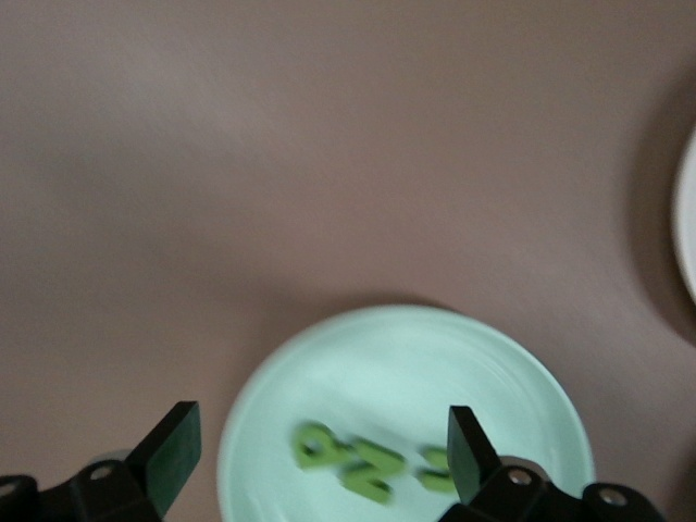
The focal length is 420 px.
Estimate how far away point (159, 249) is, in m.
0.239
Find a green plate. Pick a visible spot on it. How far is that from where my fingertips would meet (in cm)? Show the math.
Where the fingertips would meet: at (324, 425), depth ≈ 16.4 cm
Green plate: at (375, 375), depth ≈ 23.3 cm
Forward = object depth - fingertip depth = 23.3 - 16.4 = 6.9 cm
Right of the fingertips ≈ 2.4 cm
Down from the fingertips ≈ -0.1 cm
Distance = √(forward² + right² + down²) = √(6.9² + 2.4² + (-0.1)²) = 7.3 cm
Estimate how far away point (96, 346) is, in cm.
24.5
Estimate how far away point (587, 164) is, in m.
0.227
